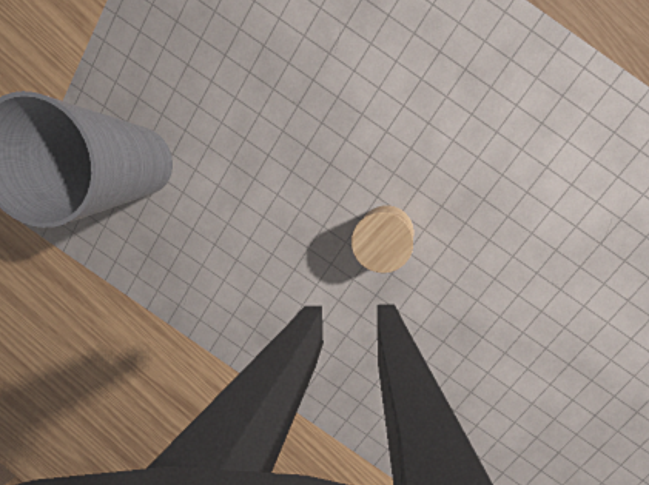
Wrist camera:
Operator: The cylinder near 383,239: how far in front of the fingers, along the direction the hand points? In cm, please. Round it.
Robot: 14 cm.
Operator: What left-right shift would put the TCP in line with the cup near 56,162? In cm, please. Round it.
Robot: 24 cm to the left.
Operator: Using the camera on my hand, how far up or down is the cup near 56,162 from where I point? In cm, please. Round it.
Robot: 7 cm up.
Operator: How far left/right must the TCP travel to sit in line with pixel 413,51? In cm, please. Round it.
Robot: 4 cm to the right.
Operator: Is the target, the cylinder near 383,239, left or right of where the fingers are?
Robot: Right.
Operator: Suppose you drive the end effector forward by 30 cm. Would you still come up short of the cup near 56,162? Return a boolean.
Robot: False
